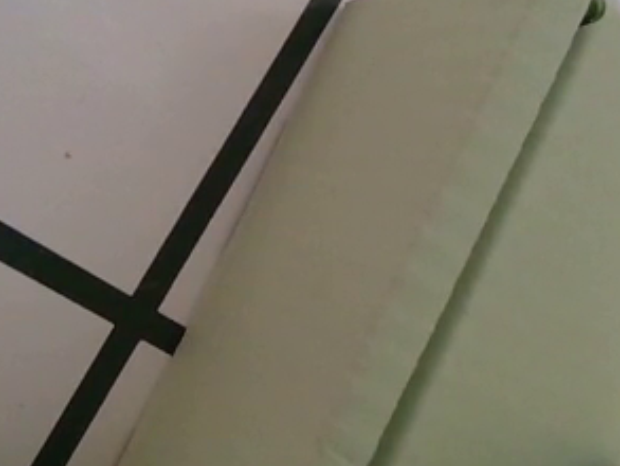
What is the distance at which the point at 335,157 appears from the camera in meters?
0.096

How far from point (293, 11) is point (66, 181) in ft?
0.121

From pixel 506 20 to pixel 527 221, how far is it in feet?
0.065

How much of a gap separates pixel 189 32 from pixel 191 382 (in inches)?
1.68

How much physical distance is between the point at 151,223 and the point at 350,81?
3.0cm

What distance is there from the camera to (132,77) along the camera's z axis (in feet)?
0.326

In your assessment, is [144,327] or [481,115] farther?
[144,327]

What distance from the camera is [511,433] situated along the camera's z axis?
8.4 centimetres

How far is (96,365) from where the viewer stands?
0.334 ft

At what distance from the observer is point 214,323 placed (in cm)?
10.2

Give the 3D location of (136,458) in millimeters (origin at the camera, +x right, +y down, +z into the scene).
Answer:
(-21, 27, 102)

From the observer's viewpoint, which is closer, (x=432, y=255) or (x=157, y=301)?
(x=432, y=255)

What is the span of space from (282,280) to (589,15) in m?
0.043

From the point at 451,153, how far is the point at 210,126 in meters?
0.038

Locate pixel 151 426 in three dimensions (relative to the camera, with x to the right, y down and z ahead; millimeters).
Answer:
(-20, 24, 103)

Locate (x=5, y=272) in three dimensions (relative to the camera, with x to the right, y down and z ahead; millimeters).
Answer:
(-35, 5, 95)

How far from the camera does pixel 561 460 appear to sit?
88 mm

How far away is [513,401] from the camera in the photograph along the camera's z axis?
8.4 cm

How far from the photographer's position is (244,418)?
86 mm

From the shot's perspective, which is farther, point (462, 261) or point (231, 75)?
point (231, 75)

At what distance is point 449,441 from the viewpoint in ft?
0.263
